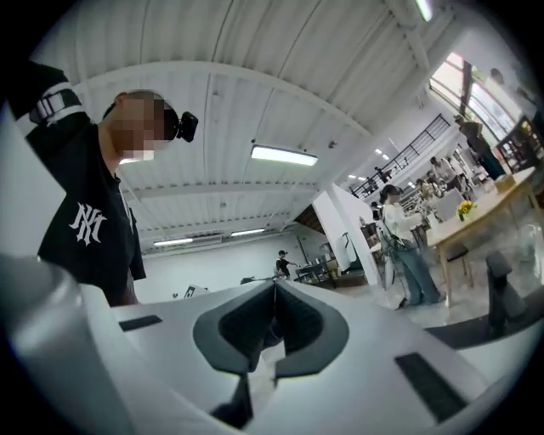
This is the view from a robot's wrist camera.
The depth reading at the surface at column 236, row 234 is 4.1 m.
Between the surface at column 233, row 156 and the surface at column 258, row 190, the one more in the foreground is the surface at column 233, row 156.
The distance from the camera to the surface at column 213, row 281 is 4.1 m.
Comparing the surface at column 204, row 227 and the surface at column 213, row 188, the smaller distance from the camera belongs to the surface at column 213, row 188.
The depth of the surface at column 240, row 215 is 3.8 m.
